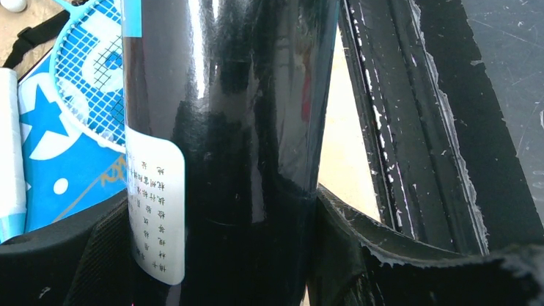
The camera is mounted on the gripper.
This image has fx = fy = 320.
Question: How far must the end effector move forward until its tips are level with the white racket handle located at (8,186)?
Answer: 3.2 in

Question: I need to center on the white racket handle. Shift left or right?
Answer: Left

